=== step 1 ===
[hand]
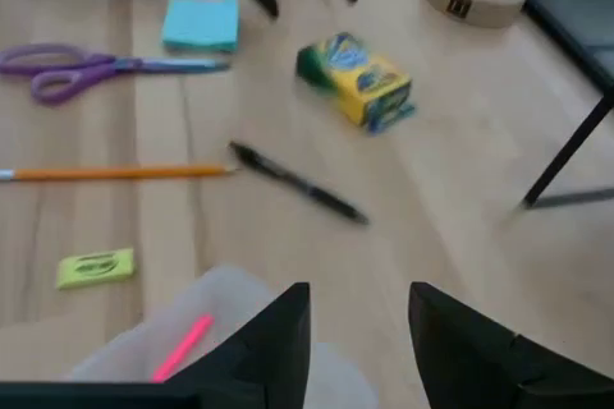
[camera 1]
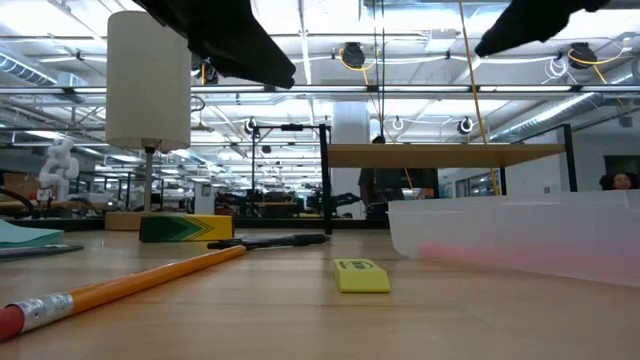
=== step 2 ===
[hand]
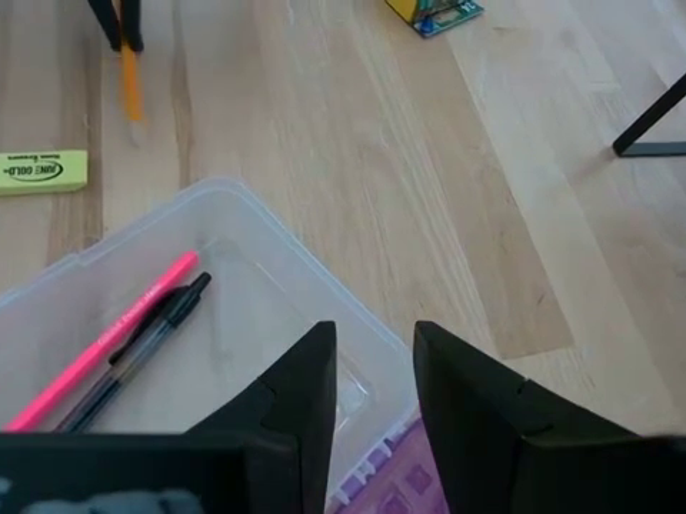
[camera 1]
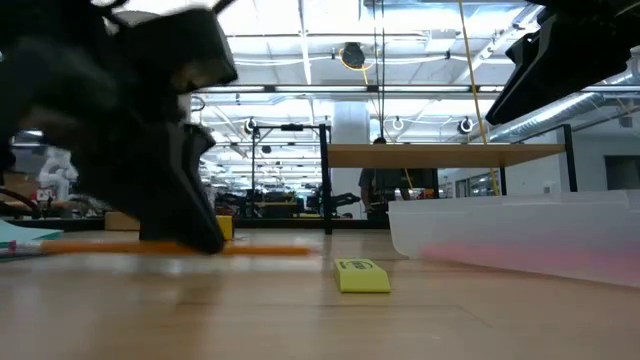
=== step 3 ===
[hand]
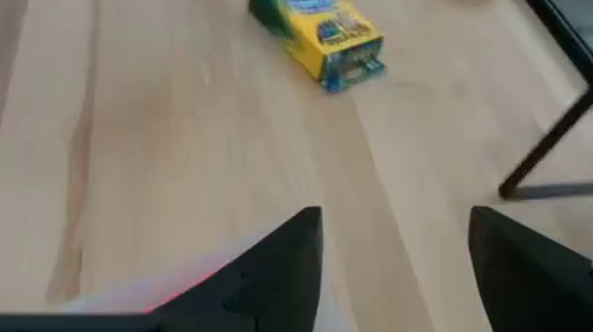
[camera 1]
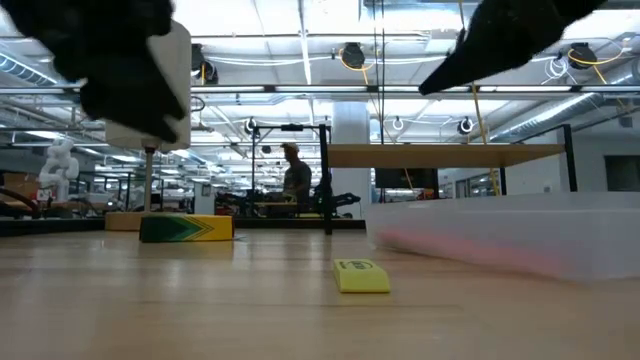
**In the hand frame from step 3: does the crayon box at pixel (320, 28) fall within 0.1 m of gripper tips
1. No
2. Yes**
1

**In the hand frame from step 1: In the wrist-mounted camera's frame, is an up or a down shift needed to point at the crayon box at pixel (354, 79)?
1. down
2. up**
2

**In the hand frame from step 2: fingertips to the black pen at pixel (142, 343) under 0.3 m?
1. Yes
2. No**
1

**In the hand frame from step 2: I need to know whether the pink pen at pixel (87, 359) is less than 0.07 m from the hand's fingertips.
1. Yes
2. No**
2

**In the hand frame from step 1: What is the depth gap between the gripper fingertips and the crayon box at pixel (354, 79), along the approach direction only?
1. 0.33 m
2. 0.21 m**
1

